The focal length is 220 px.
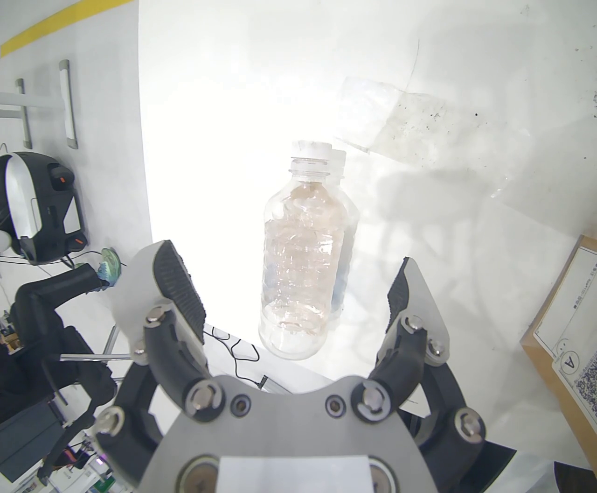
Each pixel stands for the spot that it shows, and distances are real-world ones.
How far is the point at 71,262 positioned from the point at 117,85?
1.379 metres

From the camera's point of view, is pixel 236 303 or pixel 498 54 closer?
pixel 498 54

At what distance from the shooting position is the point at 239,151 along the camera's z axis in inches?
8.61

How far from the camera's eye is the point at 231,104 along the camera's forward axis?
20.7 cm

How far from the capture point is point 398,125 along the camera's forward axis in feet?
0.532

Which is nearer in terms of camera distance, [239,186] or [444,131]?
[444,131]

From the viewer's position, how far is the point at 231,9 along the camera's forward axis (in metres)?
0.179

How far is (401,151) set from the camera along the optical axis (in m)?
0.166

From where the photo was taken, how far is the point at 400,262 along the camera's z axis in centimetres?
19.2

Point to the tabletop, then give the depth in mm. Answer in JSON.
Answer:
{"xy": [280, 70], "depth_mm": 181}

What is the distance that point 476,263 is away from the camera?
6.66 inches

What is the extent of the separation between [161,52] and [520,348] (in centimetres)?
44.1

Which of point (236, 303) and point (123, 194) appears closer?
point (236, 303)

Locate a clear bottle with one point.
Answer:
(303, 261)

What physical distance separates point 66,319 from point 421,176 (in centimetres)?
318.4

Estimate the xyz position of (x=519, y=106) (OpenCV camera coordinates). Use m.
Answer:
(0.149, -0.093, 0.131)

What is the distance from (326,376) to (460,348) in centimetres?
14.7

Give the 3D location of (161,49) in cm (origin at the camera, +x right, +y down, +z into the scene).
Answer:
(-13.6, -20.7, 21.5)

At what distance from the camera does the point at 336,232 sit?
17.8 cm
